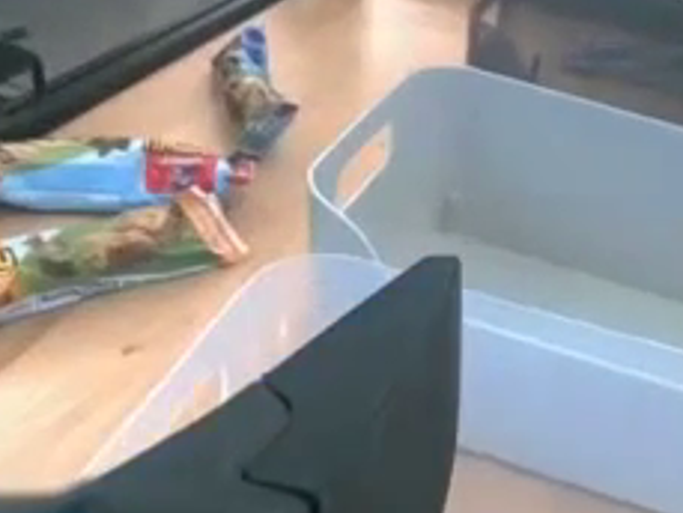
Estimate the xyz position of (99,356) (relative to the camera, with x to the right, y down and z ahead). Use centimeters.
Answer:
(-8.1, 3.3, 36.2)

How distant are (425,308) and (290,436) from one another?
25mm

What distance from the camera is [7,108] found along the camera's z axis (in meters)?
0.477

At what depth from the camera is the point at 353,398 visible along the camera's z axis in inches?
2.91

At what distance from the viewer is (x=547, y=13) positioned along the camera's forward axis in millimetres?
560

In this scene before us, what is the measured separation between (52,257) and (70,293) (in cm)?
1.6

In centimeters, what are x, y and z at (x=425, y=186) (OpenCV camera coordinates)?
(3.8, -3.1, 42.4)

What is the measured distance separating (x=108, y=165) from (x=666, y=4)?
1.069ft

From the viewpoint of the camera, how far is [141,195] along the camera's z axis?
0.427 m

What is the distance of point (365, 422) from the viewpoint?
0.072 meters

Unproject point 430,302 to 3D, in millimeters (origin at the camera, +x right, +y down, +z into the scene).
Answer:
(9, 4, 91)

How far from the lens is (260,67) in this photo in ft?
1.735

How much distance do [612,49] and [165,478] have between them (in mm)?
542

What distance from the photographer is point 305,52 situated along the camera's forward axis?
24.06 inches

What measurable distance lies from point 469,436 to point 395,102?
0.135 meters

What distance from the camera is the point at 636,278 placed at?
0.417 meters

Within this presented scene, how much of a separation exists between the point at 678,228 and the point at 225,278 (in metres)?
0.190

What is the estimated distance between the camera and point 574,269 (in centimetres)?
42.7
